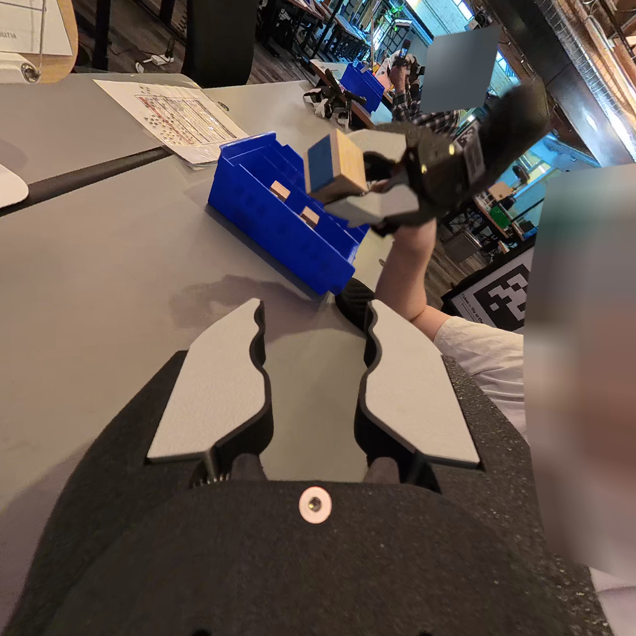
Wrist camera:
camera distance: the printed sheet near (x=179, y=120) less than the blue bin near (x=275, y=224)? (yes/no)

no

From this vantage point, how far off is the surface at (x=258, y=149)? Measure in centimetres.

52.3 cm

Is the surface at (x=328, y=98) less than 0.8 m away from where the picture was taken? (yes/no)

no

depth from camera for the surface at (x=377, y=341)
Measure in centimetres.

9.8 cm

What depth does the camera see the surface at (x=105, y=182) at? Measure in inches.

14.5 in

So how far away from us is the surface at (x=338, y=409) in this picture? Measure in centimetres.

40.7 cm

